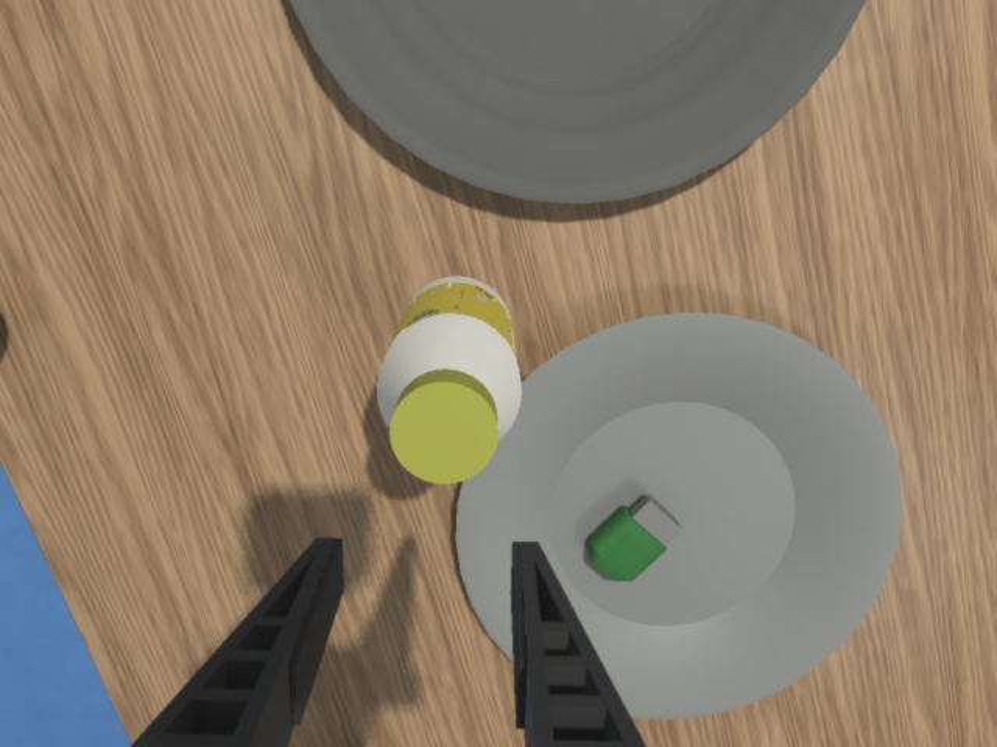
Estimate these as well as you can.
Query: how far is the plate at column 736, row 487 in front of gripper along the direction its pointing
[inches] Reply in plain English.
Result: Looking down the gripper's axis, the fingertips are behind the plate at column 736, row 487 by 8 in.
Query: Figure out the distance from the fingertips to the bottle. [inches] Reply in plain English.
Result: Distance from the claw tips to the bottle is estimated at 3 in.
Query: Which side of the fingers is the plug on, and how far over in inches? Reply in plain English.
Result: The off-center distance of the plug from the gripper centerline is 3 in to the right.
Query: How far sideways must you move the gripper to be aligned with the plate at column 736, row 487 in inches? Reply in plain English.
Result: Laterally, the plate at column 736, row 487 lies away from the gripper tips by 5 in to the right.
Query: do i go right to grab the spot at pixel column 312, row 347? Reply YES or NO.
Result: NO.
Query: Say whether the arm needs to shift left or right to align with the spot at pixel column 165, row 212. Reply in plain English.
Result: For alignment with the spot at pixel column 165, row 212, the direction of travel is left.
